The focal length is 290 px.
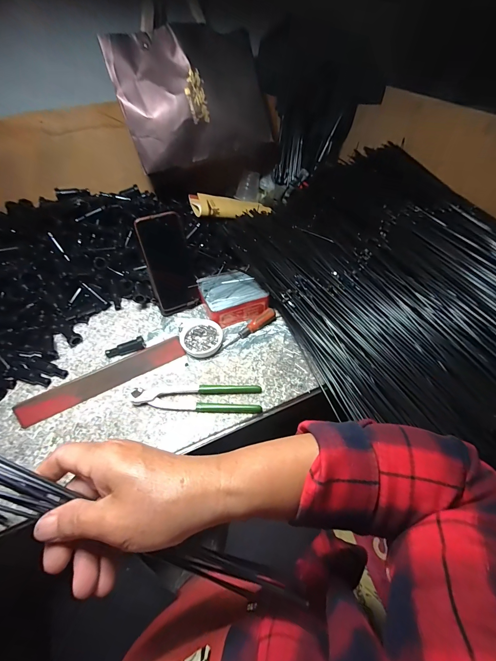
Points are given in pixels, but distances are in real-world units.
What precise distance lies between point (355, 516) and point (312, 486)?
0.145 ft

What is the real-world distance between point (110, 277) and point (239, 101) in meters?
0.437

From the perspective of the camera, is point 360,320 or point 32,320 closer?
point 360,320

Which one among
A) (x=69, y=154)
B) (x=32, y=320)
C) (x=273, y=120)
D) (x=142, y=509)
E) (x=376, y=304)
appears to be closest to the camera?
(x=142, y=509)

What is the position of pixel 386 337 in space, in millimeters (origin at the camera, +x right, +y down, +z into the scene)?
(208, 11, 437)

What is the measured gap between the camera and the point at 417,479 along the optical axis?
209mm

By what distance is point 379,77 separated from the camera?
0.764 m

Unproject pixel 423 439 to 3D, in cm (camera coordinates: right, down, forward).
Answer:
(14.0, 8.7, 23.1)

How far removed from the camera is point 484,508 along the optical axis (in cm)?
19.7

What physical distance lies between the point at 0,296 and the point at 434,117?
89.7 cm

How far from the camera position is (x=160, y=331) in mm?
554

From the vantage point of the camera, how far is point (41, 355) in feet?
1.678

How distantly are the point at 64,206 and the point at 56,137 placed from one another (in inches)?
5.24

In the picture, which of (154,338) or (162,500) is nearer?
(162,500)

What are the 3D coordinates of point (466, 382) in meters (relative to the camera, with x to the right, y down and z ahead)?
(0.281, 0.068, 0.374)

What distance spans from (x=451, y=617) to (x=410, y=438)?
10.2cm

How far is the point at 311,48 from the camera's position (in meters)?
0.730

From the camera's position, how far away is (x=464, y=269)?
420mm

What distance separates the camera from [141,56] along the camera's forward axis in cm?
52.5

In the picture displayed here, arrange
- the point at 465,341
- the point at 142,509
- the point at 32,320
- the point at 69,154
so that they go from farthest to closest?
the point at 69,154
the point at 32,320
the point at 465,341
the point at 142,509

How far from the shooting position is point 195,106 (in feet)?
1.827

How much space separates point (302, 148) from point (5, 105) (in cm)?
66.3

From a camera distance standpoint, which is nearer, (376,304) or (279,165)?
(376,304)
